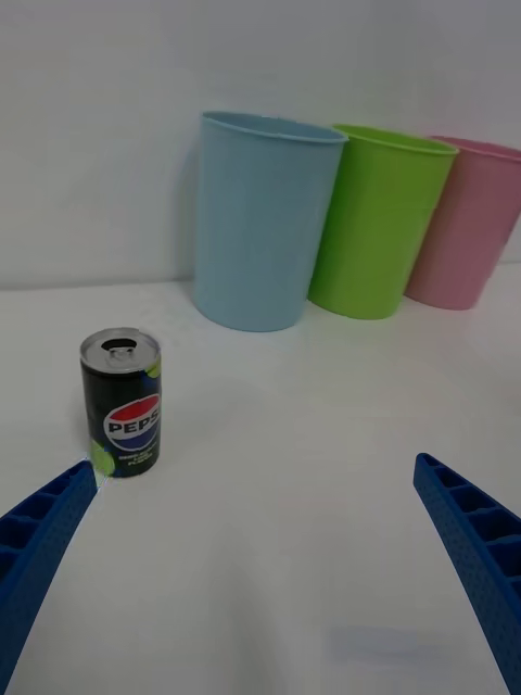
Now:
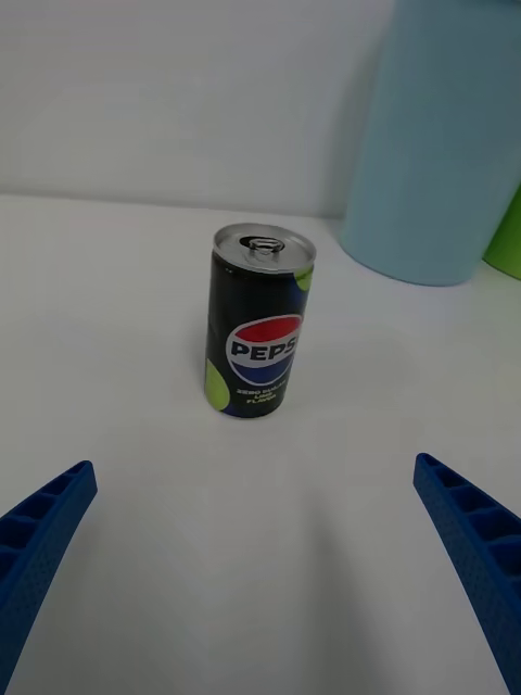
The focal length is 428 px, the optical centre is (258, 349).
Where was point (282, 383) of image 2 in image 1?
[155, 444]
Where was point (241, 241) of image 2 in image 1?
[102, 346]
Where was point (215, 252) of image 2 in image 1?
[82, 360]
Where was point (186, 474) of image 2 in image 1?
[88, 534]
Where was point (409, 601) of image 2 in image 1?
[262, 579]
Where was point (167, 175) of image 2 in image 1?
[25, 262]
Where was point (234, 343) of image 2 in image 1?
[110, 424]
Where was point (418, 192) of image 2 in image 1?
[243, 264]
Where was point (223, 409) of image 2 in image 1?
[111, 474]
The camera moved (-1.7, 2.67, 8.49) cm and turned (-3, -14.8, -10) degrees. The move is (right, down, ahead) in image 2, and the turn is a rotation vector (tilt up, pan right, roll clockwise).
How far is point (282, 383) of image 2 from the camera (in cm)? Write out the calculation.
Match in image 1: (155, 444)
Lens distortion: small
Without the rotation = (155, 444) rotated by (3, 14.8, 10) degrees = (255, 409)
Parallax in x = 255 - 282 = -27 px
Pixels from centre = 255 - 258 = -3 px
Depth = (focal length * move right - pixels from centre * move ahead) / parallax = (428 * (-1.7) - (-3) * 8.49) / (-27) = (-727.6 - (-25.47)) / (-27) = -702.13 / (-27) = 26.0 cm
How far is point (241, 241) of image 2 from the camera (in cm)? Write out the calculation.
Match in image 1: (102, 346)
Lens distortion: small
Without the rotation = (102, 346) rotated by (3, 14.8, 10) degrees = (223, 308)
Parallax in y = 308 - 241 = 67 px
Pixels from centre = 308 - 349 = -41 px
Depth = (focal length * move down - pixels from centre * move ahead) / parallax = (428 * 2.67 - (-41) * 8.49) / 67 = (1142.76 - (-348.09)) / 67 = 1490.85 / 67 = 22.3 cm
